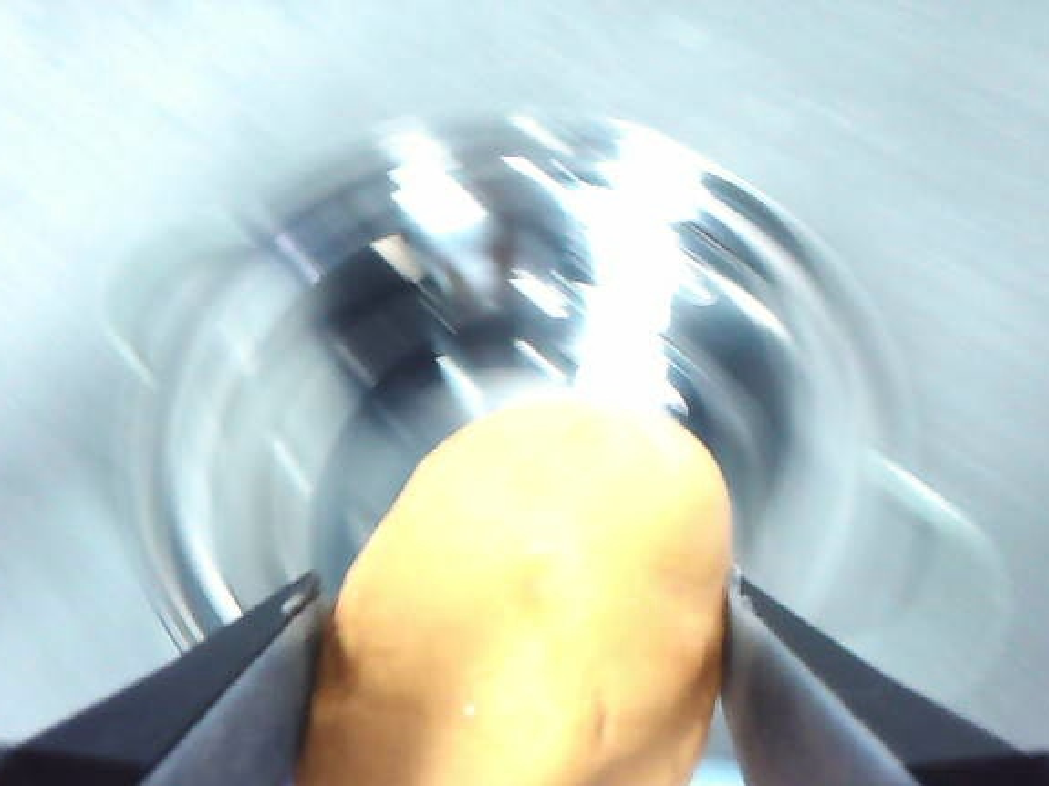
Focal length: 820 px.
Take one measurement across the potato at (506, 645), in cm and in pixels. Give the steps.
True size: about 5.5 cm
Endpoints: (334, 616), (717, 681)
Size in pixels = sqrt((717 - 334)^2 + (681 - 616)^2) = 388 px
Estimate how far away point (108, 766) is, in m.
0.073
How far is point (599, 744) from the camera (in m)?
0.095
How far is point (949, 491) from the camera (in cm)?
38.0
